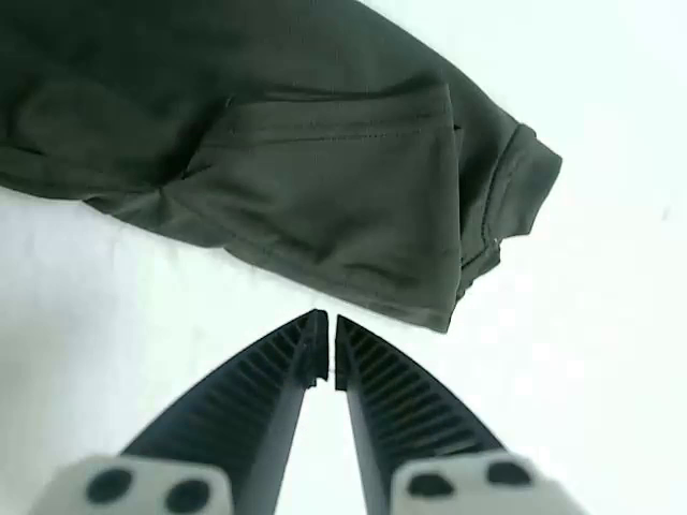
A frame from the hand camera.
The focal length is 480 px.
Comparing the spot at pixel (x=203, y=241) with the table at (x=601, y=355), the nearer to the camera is the spot at pixel (x=203, y=241).
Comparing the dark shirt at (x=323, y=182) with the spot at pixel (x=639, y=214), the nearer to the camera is the dark shirt at (x=323, y=182).
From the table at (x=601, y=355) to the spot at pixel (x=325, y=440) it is 15 cm.
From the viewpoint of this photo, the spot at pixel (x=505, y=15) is 23 cm away.
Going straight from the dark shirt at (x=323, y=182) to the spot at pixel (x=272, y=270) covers 5 cm.
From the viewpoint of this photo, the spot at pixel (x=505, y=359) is 25 cm away.
